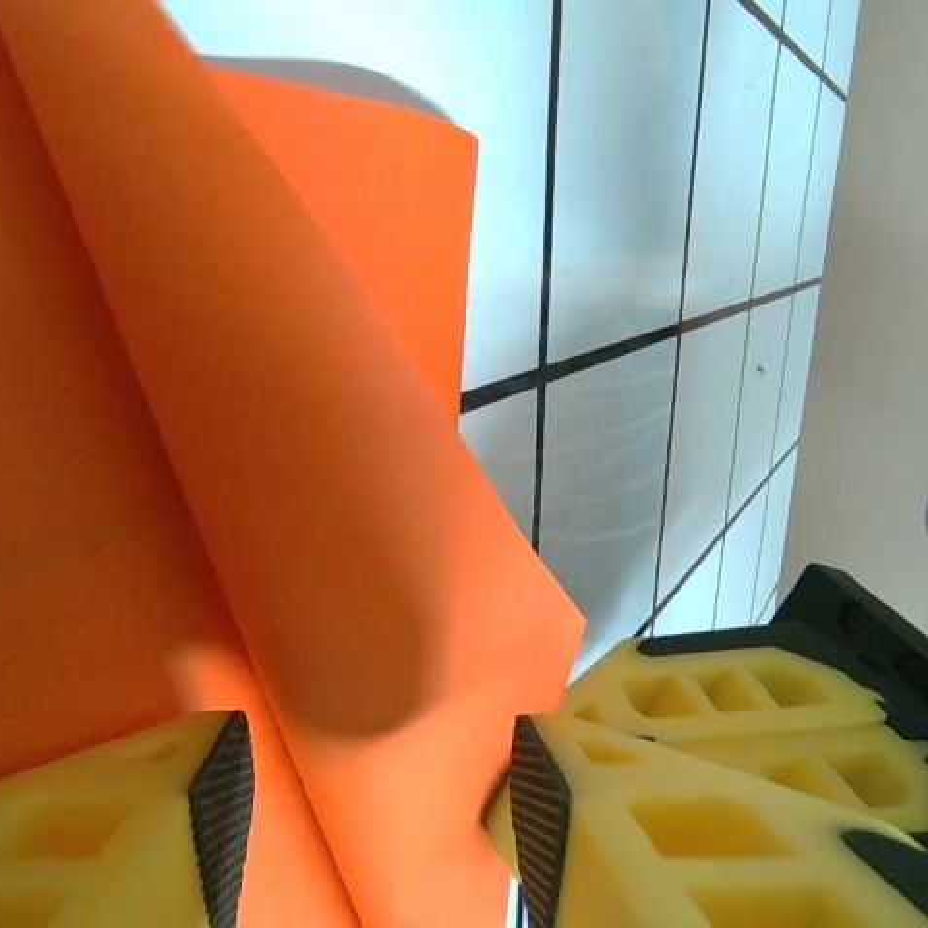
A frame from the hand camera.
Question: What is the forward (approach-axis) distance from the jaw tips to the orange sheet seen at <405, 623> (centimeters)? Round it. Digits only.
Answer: 1

